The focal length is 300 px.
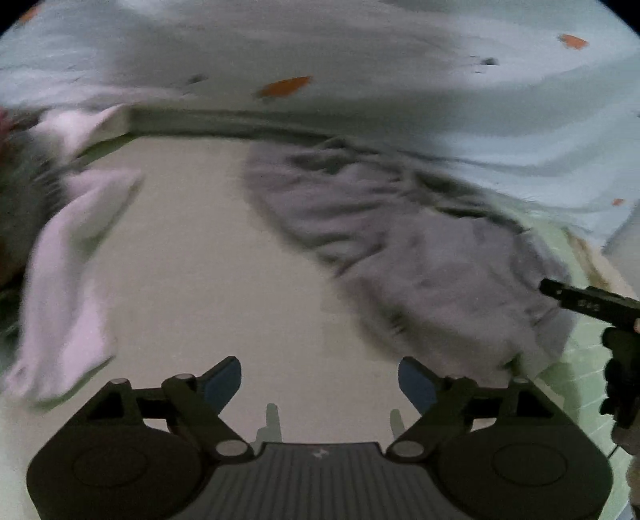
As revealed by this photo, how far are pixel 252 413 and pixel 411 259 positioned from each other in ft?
0.678

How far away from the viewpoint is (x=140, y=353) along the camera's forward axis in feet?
0.670

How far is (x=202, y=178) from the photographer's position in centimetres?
33.9

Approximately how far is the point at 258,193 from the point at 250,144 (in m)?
0.122

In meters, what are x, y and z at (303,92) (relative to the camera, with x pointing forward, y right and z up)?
(0.345, -0.022, 0.261)

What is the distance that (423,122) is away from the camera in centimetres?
38.6

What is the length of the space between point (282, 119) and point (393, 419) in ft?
1.330

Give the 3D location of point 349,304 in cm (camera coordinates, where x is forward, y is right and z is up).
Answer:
(27.8, 2.8, -2.1)

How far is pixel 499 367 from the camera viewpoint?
0.248 m

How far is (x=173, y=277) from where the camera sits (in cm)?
25.2

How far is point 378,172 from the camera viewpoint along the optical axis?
1.267ft

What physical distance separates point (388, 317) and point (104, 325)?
0.257 m

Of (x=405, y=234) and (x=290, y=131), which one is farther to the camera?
(x=290, y=131)

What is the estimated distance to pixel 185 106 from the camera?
350mm

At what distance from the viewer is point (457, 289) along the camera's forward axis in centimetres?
28.1

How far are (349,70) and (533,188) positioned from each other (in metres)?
0.434

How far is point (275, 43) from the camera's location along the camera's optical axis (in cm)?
29.0

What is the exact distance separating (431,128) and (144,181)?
1.397ft

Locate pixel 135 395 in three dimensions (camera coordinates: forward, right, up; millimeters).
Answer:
(76, -59, -36)

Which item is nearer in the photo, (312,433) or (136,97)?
(312,433)

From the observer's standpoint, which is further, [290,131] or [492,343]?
[290,131]

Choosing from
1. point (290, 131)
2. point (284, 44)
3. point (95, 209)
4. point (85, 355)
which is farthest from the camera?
point (290, 131)

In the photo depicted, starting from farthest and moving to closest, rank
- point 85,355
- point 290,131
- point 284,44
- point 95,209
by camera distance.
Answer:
point 290,131 → point 284,44 → point 95,209 → point 85,355
